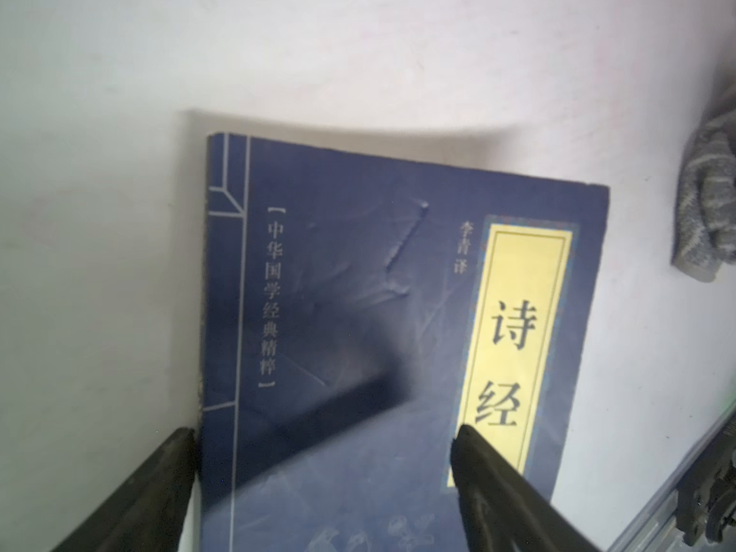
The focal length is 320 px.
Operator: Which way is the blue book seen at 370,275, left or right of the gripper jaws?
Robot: right
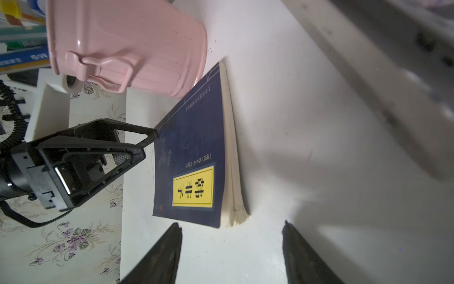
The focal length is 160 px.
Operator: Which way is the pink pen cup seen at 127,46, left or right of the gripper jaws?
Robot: left
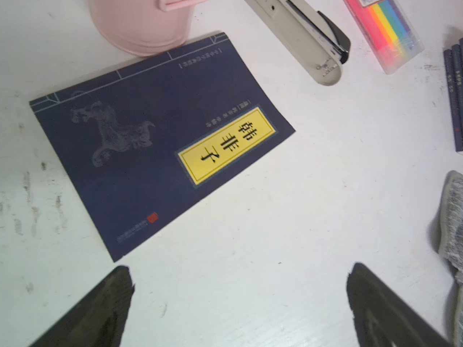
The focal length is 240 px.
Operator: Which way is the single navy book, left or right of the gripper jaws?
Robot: left
